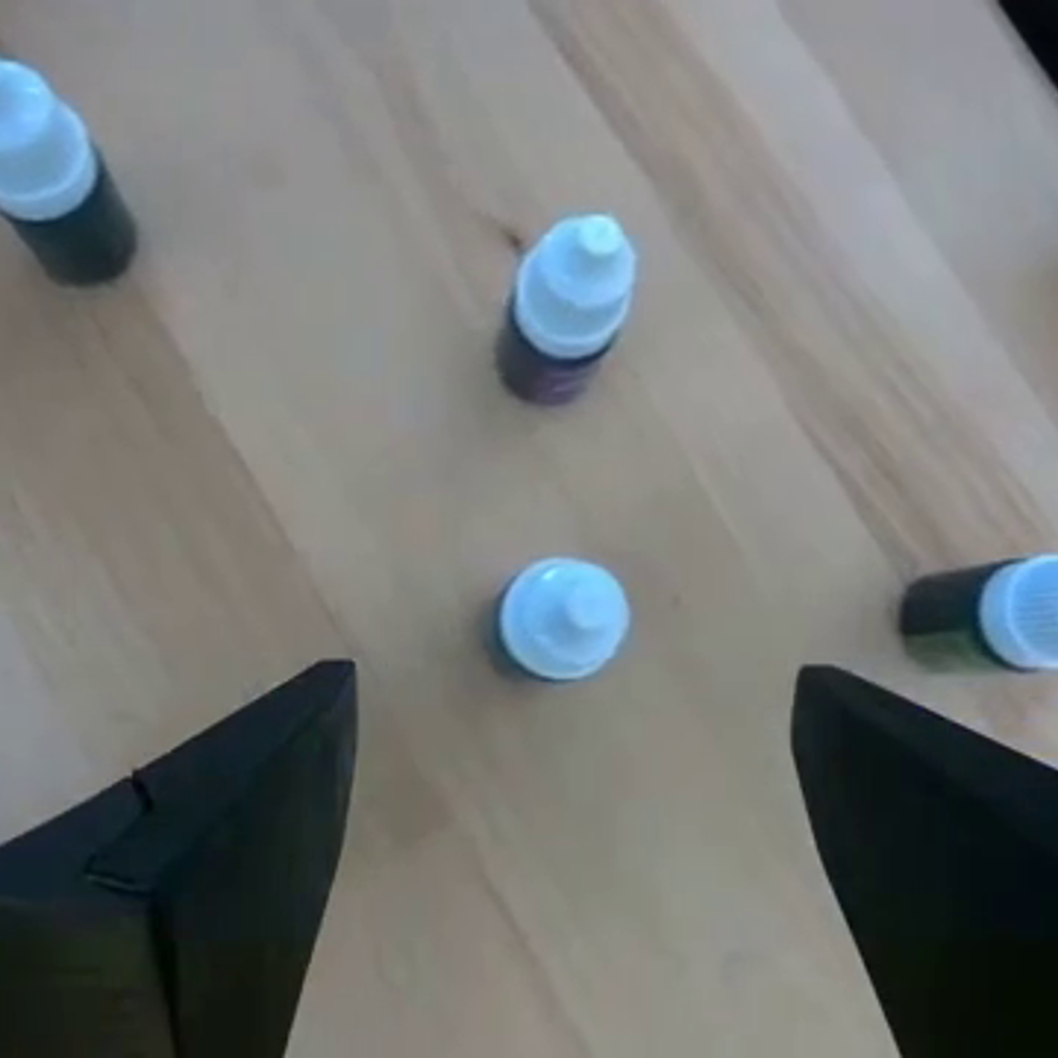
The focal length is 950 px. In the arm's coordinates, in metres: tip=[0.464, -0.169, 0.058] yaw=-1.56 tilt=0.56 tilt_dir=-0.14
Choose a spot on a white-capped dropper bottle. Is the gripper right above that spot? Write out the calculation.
White-capped dropper bottle: at (27, 151)
Going straight down, the gripper lands at: (513, 716)
Error right in the picture ≈ -0.074 m
Error up in the picture ≈ 0.078 m
Picture right, in the arm's axes = (cos(yaw), sin(yaw)) = (cos(-1.56), sin(-1.56)) = (0.011, -1.000)
Picture up, in the arm's axes = (-sin(yaw), cos(yaw)) = (1.000, 0.011)
Move = error right × picture right + error up × picture up = -0.074 × (0.011, -1.000) + 0.078 × (1.000, 0.011) = (0.077, 0.075) m
New position = tip + move = (0.464, -0.169) + (0.077, 0.075) = (0.541, -0.094) m
Length of the move = √(0.077² + 0.075²) = 0.107 m
Lined up (within 0.02 m)? 0.107 ≥ 0.02, so no
